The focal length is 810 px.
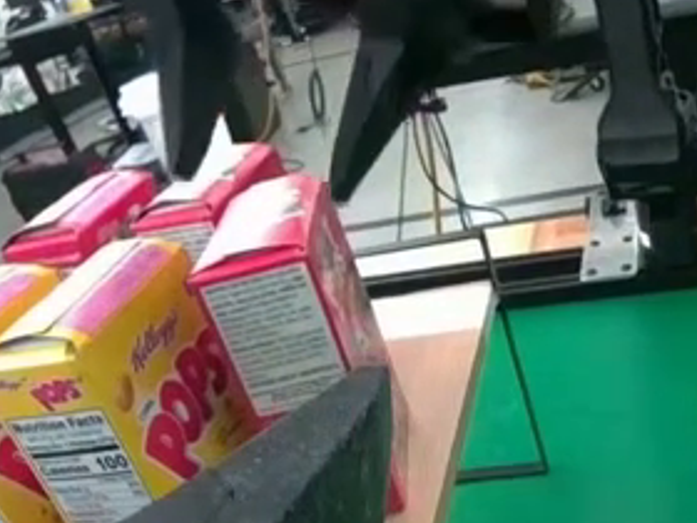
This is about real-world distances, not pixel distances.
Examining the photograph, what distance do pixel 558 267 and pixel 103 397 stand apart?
1.770 ft

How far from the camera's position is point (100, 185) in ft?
1.372

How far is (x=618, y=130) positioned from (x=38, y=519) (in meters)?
0.497

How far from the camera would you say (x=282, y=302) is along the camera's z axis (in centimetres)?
27.9

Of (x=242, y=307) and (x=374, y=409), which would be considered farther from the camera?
(x=242, y=307)

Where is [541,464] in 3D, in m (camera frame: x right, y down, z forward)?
(0.128, 0.135, 0.522)

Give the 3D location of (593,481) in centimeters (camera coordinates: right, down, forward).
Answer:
(15.6, 14.0, 49.6)

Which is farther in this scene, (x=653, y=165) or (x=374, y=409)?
(x=653, y=165)

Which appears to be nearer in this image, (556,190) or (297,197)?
(297,197)

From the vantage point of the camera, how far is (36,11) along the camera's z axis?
13.329 ft

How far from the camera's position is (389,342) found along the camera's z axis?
0.434 m

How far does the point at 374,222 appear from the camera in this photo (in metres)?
3.143

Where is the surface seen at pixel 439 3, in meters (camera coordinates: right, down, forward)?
(0.031, -0.087, 0.272)

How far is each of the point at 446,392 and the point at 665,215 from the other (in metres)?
0.364

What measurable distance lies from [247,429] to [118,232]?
122 millimetres

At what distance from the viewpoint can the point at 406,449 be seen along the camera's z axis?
350 millimetres

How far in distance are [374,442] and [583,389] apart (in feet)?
1.704

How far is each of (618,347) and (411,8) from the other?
0.413 meters

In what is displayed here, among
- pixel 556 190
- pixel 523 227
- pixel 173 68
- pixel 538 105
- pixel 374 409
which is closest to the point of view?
pixel 374 409

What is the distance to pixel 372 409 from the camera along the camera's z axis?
0.092 m

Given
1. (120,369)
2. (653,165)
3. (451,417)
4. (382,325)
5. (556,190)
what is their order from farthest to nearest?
(556,190) > (653,165) > (382,325) > (451,417) > (120,369)

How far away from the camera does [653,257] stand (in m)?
0.659

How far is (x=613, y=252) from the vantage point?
2.301ft
